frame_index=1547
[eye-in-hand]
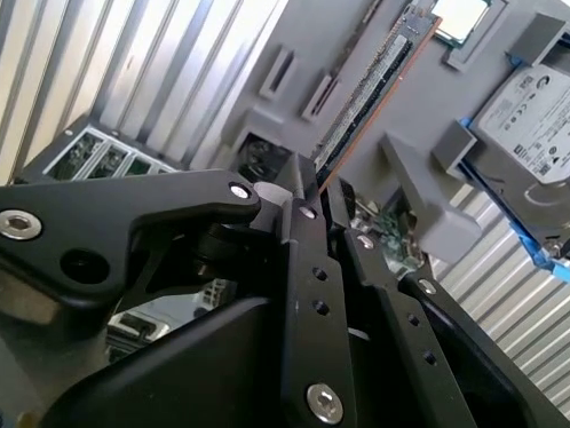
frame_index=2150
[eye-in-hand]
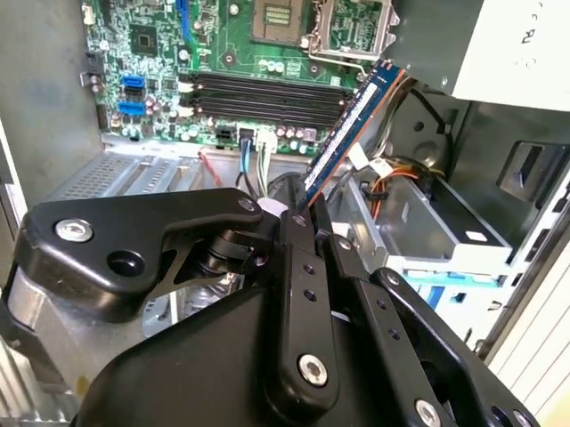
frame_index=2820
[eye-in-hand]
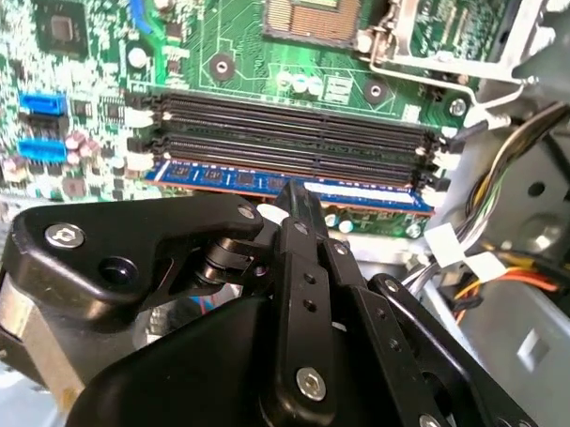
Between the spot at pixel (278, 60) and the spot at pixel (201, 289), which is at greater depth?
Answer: the spot at pixel (278, 60)
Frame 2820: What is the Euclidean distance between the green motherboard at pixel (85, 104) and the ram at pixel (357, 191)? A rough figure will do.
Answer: 0.14 metres
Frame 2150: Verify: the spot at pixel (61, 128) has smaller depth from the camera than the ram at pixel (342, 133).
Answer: no
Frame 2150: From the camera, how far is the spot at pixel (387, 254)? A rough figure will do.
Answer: 0.24 metres
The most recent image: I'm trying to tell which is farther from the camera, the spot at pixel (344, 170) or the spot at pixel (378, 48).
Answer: the spot at pixel (344, 170)
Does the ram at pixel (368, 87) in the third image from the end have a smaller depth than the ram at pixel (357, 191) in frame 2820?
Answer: yes
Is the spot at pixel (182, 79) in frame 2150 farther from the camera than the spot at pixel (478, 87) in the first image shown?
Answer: no
